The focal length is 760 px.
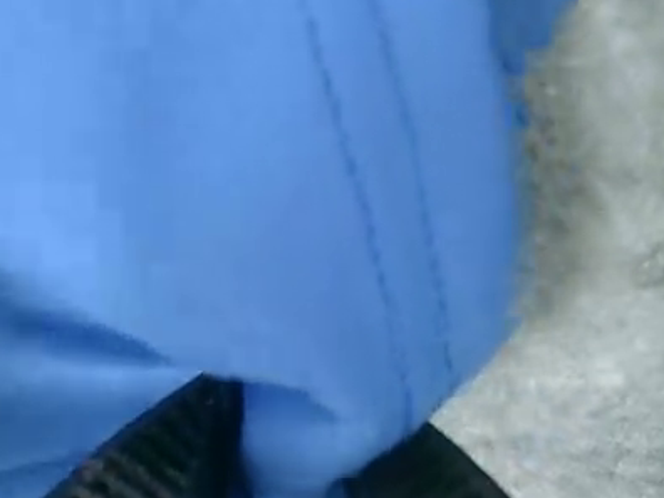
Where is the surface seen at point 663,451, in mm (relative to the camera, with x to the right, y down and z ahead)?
(56, 34, 127)

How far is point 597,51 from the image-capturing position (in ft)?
0.325

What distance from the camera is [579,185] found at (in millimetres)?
107

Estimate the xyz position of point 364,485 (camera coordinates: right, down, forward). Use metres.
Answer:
(0.004, 0.032, 0.103)

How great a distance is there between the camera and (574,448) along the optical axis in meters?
0.128

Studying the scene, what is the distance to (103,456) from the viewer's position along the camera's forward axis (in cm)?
10.2

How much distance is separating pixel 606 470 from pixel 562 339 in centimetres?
2.9

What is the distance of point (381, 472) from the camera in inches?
4.13

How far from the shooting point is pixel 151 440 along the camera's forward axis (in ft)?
0.348

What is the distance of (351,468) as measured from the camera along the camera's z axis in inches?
4.28

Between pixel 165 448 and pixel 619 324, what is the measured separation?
0.230ft

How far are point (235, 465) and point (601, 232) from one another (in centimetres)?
6.5

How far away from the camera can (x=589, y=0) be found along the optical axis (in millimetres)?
96

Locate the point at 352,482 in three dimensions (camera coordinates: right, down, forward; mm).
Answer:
(3, 33, 106)

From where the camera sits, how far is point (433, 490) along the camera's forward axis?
10.0 centimetres
